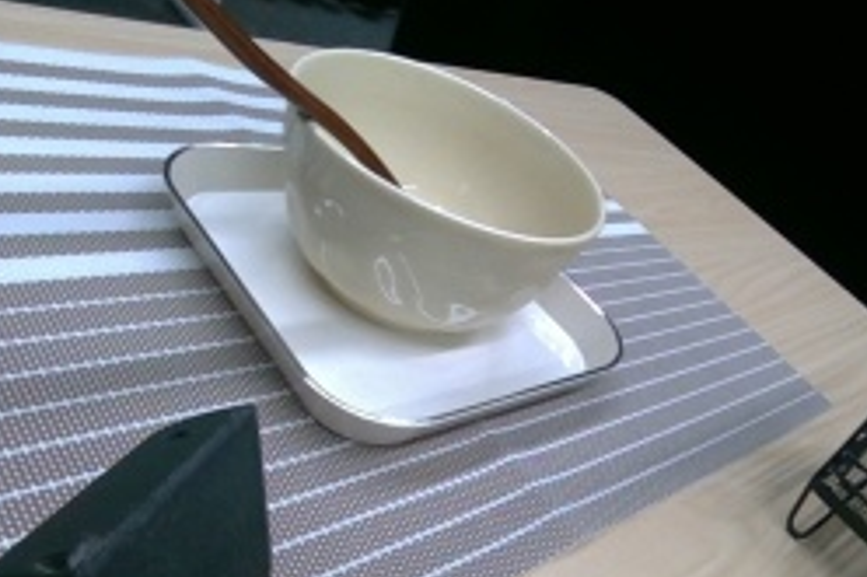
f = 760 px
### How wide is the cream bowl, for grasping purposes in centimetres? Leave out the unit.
10.2

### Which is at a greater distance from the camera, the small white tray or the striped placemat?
small white tray

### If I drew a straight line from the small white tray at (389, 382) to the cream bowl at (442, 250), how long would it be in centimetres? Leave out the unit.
5.4

